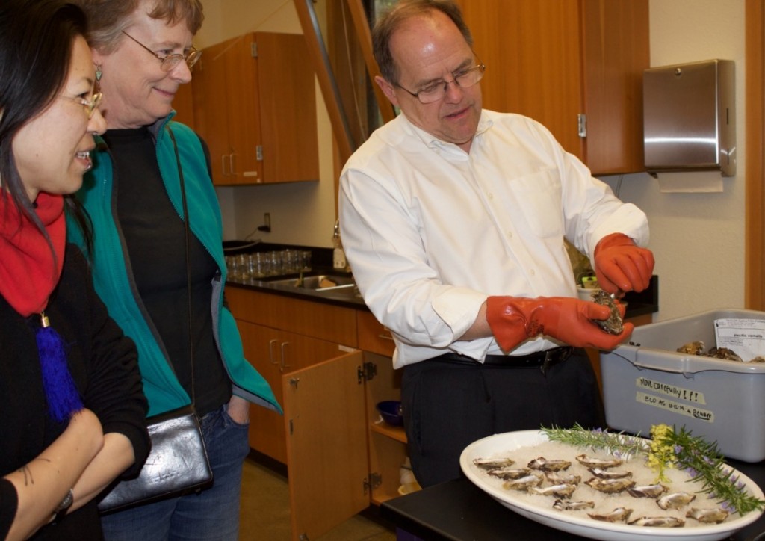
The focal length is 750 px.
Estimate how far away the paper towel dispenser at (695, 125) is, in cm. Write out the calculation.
Edges: (689, 63), (689, 171)
True span ≈ 32.3 cm
Apparent span = 171 - 63 = 108 px
Distance = focal length × true span / apparent span = 750 × 32.3 / 108 = 224.3 cm
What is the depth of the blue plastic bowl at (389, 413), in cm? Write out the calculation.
Edges: (377, 411), (402, 411)
True span ≈ 9.4 cm
Apparent span = 402 - 377 = 25 px
Distance = focal length × true span / apparent span = 750 × 9.4 / 25 = 282.0 cm
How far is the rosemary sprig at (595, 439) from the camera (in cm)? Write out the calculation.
Edges: (542, 427), (648, 451)
True span ≈ 17.1 cm
Apparent span = √((648 - 542)² + (451 - 427)²) = 109 px
Distance = focal length × true span / apparent span = 750 × 17.1 / 109 = 117.7 cm
